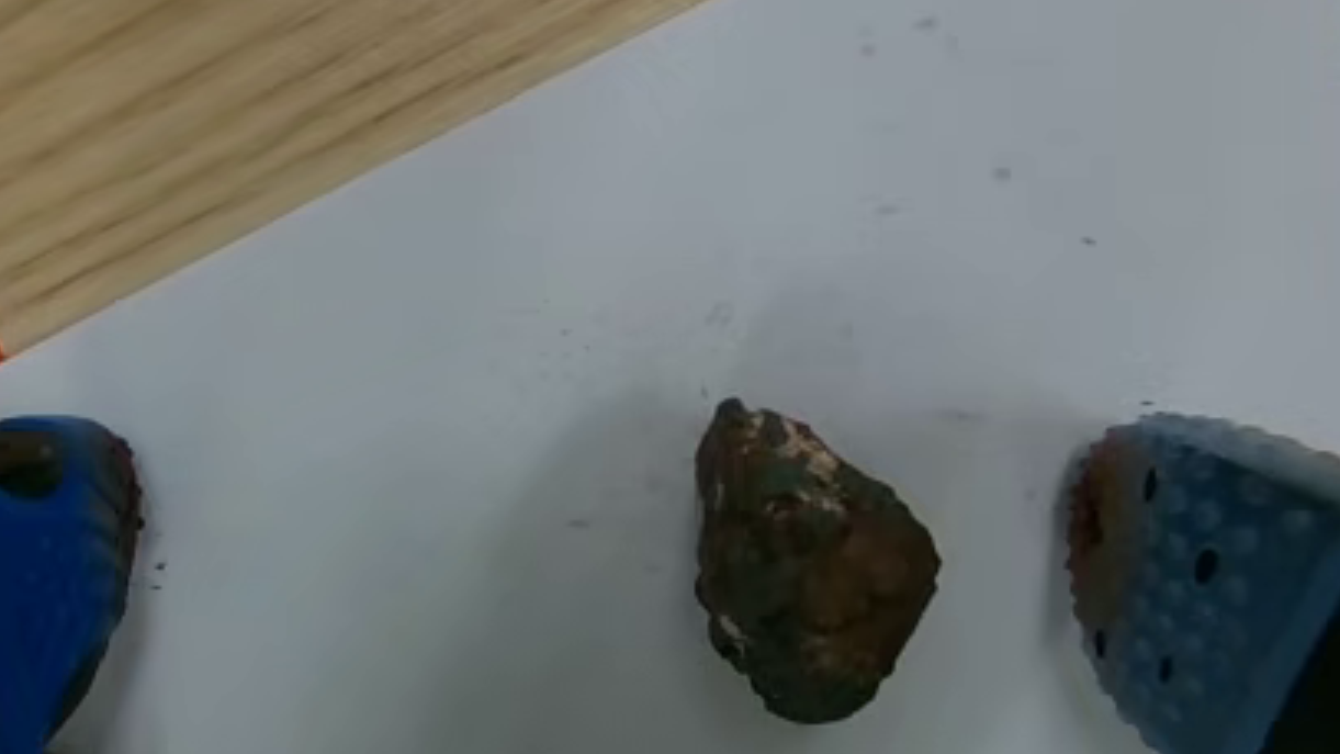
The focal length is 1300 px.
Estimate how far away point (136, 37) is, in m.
0.108
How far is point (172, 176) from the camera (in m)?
0.111
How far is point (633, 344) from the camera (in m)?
0.114
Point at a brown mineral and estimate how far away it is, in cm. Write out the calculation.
Pixel: (818, 571)
Edge pixels: (698, 498), (898, 650)
Size in the image = sqrt((898 - 698)**2 + (650 - 498)**2) = 251 px
Physical size ~ 2.0 cm
Distance from the camera = focal length * physical size / size in the image = 1300 * 2.0 / 251 = 10.4 cm
